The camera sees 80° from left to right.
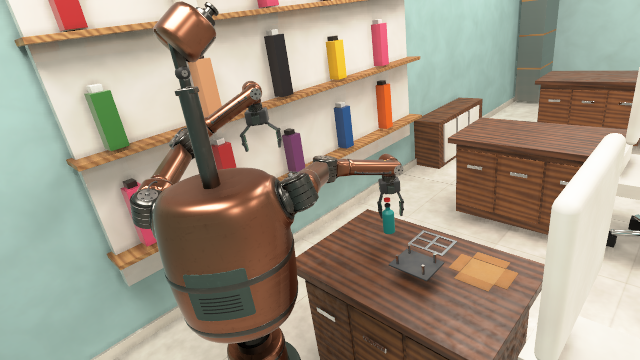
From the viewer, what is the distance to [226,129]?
2566mm

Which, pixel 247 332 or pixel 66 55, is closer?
pixel 247 332

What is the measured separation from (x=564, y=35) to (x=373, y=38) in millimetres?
4456

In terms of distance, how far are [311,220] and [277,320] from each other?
90.44 inches

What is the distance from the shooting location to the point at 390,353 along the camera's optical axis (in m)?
1.562

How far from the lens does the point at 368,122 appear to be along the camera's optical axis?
3641 millimetres

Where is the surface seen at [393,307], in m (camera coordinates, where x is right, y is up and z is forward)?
(0.282, -0.488, 1.452)

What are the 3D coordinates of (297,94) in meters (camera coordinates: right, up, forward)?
(-0.167, 0.633, 2.806)

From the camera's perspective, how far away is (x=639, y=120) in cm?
221.7

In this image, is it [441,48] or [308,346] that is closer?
[308,346]

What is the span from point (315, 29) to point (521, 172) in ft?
6.236

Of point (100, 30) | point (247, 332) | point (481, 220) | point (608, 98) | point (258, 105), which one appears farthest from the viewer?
point (608, 98)

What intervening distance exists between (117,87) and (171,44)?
1324 millimetres

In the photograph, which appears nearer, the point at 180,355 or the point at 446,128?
the point at 180,355

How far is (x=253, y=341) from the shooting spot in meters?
1.317

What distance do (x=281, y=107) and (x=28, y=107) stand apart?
1.530m

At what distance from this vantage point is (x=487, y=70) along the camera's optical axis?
5486mm

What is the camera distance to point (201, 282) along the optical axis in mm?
1046

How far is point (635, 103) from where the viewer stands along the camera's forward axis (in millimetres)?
2196

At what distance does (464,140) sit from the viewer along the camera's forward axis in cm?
299.9

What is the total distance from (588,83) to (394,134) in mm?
2214

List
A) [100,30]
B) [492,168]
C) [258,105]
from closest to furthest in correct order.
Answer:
[258,105] < [100,30] < [492,168]

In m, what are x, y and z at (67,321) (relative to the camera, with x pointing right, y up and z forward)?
(-1.447, -0.811, 2.172)
